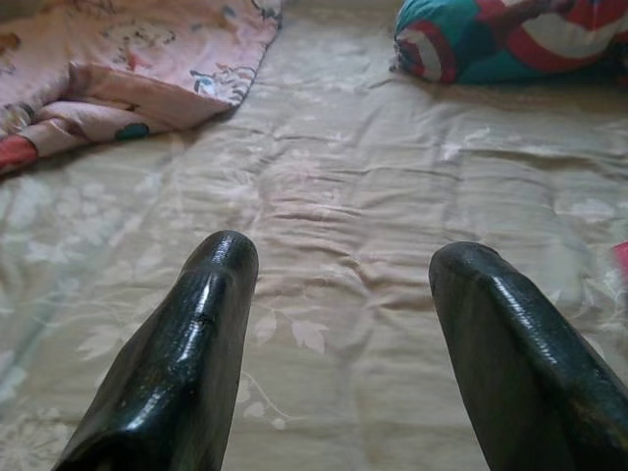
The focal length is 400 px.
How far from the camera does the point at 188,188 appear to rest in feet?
1.349

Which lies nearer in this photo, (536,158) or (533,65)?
(536,158)

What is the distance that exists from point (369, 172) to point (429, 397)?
0.856 feet

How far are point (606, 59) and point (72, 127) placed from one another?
773 mm

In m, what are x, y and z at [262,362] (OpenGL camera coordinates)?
(-0.034, -0.087, -0.267)

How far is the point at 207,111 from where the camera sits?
1.671ft

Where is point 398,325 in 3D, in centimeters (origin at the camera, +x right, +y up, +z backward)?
(6.3, -6.8, -29.3)

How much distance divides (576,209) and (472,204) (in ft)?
0.374

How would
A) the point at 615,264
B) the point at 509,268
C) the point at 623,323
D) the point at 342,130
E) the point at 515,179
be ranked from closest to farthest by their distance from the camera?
the point at 509,268, the point at 623,323, the point at 615,264, the point at 515,179, the point at 342,130

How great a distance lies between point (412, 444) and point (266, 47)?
2.297 feet

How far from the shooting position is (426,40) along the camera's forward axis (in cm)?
59.8

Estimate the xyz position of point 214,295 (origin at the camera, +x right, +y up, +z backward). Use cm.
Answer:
(-1.7, -1.1, -6.8)

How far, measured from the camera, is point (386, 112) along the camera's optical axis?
0.562 m

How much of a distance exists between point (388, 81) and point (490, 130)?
193mm

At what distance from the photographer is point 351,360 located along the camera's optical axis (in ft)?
0.888

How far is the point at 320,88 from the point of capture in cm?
61.7

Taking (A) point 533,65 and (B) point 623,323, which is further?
(A) point 533,65

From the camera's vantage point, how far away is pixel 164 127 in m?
0.490

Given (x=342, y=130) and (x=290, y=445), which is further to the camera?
(x=342, y=130)

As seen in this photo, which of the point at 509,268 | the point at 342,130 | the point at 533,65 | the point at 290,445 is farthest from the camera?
the point at 533,65

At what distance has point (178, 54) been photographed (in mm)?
667

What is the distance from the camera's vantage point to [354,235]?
0.366 meters

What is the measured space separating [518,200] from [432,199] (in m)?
0.096
